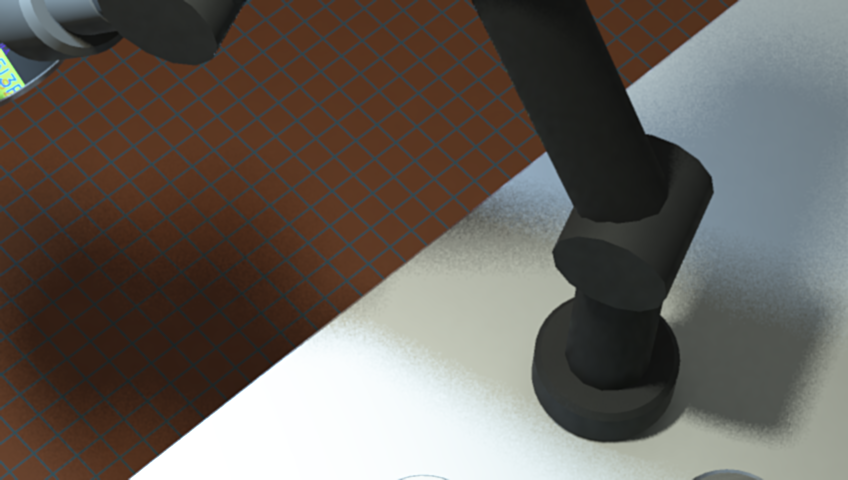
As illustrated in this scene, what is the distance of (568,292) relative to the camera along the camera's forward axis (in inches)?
67.78

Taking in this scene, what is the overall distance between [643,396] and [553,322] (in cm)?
7.5

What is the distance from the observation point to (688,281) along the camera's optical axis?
5.670 ft

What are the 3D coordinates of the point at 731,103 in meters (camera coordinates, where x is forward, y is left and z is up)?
(1.798, -0.208, 0.092)

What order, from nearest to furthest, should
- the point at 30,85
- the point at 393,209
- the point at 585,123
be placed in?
1. the point at 585,123
2. the point at 30,85
3. the point at 393,209

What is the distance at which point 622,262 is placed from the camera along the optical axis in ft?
4.871

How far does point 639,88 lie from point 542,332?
221 mm

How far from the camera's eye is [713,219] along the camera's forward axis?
5.748ft

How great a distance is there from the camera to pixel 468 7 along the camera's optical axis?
271.5 centimetres

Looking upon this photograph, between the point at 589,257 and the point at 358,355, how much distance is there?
24.8cm

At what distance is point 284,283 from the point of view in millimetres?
2549

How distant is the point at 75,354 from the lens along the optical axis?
2.504 meters

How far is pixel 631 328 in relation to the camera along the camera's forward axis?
1.577 m

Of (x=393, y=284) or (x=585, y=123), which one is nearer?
(x=585, y=123)

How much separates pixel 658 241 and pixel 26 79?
0.412 m

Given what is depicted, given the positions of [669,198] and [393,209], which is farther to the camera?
[393,209]

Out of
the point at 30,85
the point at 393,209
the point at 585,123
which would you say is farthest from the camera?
the point at 393,209

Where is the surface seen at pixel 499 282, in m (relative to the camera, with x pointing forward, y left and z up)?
(1.724, -0.049, -0.028)

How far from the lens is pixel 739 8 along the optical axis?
183.7 cm

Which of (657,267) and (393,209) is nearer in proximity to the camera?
(657,267)

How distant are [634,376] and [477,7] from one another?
0.360 meters

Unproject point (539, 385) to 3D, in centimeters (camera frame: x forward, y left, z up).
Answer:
(166.2, -7.2, -9.1)

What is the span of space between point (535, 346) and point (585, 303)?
100 millimetres
